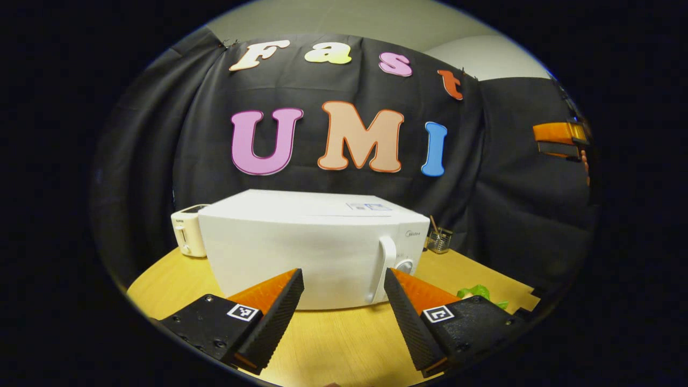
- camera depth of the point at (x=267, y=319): 6.4 cm
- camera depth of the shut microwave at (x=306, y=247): 22.6 cm
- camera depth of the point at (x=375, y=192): 65.9 cm
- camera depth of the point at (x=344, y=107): 55.9 cm
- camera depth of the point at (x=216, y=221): 18.9 cm
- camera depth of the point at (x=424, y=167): 67.9 cm
